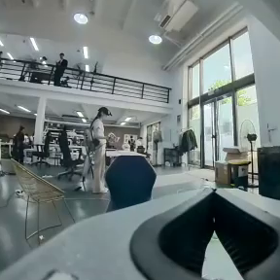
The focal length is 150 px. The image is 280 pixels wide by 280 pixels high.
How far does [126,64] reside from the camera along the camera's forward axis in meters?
6.437

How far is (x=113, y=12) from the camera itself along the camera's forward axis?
509.6 centimetres

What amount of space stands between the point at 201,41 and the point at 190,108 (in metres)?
2.727

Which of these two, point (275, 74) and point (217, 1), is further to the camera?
point (217, 1)

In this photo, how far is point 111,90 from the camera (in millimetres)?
6447

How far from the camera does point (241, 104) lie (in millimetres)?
3222

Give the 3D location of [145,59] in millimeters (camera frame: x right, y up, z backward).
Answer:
(18, 3757, -6607)

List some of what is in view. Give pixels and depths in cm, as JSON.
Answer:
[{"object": "chair", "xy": [130, 182], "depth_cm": 143.1}]

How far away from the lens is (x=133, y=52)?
6.449m

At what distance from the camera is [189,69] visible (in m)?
5.804

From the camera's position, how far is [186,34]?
5.033 meters

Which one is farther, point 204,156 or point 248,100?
point 204,156

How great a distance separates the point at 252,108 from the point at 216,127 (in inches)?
58.18

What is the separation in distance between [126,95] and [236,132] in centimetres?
461.6

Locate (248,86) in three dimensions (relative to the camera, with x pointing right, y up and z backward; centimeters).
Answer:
(275.3, 143.1, -293.3)

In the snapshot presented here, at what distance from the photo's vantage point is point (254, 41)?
7.558 ft

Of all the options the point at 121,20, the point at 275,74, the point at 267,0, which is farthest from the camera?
the point at 121,20

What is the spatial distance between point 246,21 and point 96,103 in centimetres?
589.4
